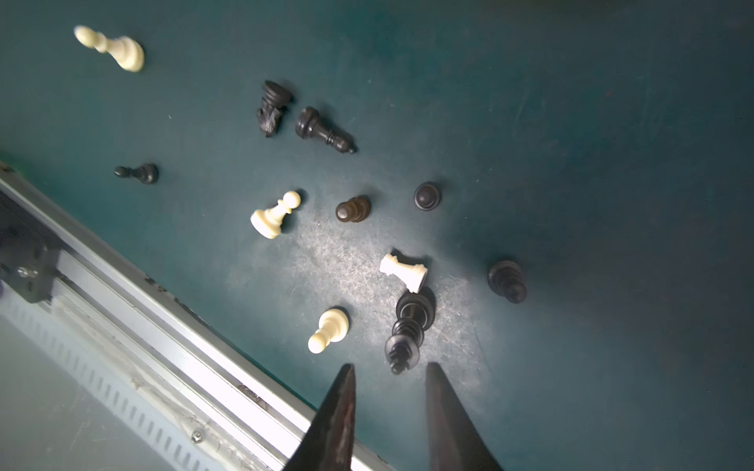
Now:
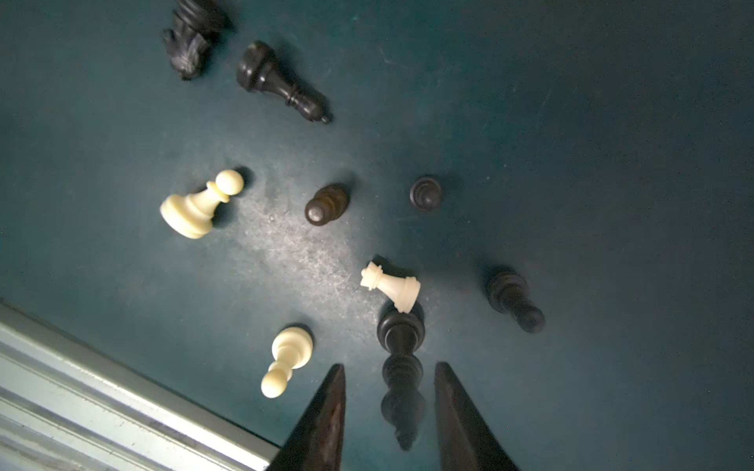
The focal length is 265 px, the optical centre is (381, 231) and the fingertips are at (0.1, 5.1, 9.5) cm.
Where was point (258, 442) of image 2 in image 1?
[308, 410]
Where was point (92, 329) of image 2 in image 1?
[207, 310]
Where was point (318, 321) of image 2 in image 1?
[353, 304]
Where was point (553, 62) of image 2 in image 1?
[521, 84]
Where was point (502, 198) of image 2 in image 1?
[491, 195]
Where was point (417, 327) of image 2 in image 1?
[427, 307]
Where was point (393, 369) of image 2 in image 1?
[401, 327]
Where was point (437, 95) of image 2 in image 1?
[430, 123]
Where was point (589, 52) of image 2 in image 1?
[551, 71]
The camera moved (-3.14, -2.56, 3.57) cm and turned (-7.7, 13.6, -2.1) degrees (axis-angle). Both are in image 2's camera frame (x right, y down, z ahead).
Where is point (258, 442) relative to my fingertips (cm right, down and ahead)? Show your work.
Match in image 1: (308, 410)
Lens distortion: small
With the camera's turn undone = (308, 410) rotated by (7.7, -13.6, 2.1) degrees = (237, 373)
Disparity in y = 373 - 442 = -69 px
Pixels from centre = 373 - 231 = 142 px
Depth = (focal length × move down - pixels from centre × move ahead) / disparity = (265 × (-2.56) - 142 × 3.57) / (-69) = (-678.4 - 506.94) / (-69) = -1185.34 / (-69) = 17.2 cm
Right of the camera ≈ -8.0 cm
Down from the camera ≈ 12.9 cm
From the fingertips = (right, down, depth) - fingertips = (-8.0, 12.9, 17.2) - (0.1, 5.1, 9.5) = (-8.1, 7.8, 7.7) cm
Would the fingertips close on that exact spot? no
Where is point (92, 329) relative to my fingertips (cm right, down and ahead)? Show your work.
Match in image 1: (207, 310)
Lens distortion: small
With the camera's turn undone = (207, 310) rotated by (7.7, -13.6, 2.1) degrees = (104, 276)
Disparity in y = 276 - 329 = -53 px
Pixels from centre = 276 - 231 = 45 px
Depth = (focal length × move down - pixels from centre × move ahead) / disparity = (265 × (-2.56) - 45 × 3.57) / (-53) = (-678.4 - 160.65) / (-53) = -839.05 / (-53) = 15.8 cm
Right of the camera ≈ -17.3 cm
Down from the camera ≈ 5.5 cm
From the fingertips = (right, down, depth) - fingertips = (-17.3, 5.5, 15.8) - (0.1, 5.1, 9.5) = (-17.4, 0.4, 6.3) cm
Would the fingertips close on that exact spot? no
